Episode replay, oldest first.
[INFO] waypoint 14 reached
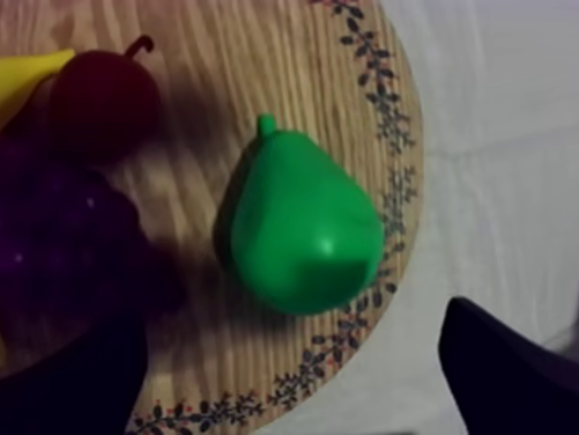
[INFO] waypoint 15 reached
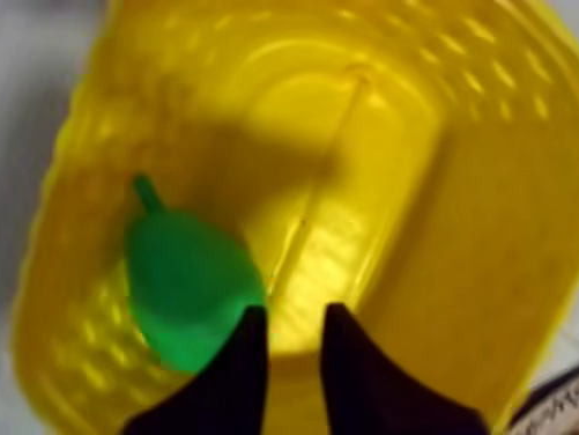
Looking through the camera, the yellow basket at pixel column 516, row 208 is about 0.181m away.
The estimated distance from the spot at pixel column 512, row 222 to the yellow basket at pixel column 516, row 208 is 0.006m.
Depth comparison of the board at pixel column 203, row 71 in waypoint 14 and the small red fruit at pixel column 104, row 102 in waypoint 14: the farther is the board.
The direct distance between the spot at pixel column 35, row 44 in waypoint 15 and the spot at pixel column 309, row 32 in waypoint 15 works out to 0.164m.
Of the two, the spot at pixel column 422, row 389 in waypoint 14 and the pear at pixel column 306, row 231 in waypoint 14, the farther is the spot at pixel column 422, row 389 in waypoint 14.
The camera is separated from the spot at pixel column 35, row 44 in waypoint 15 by 0.224m.
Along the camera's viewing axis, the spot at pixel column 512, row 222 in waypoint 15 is 0.181m out.
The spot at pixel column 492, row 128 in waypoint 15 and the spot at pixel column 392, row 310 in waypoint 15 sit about 0.109m from each other.
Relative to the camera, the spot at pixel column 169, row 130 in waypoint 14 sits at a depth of 0.218m.
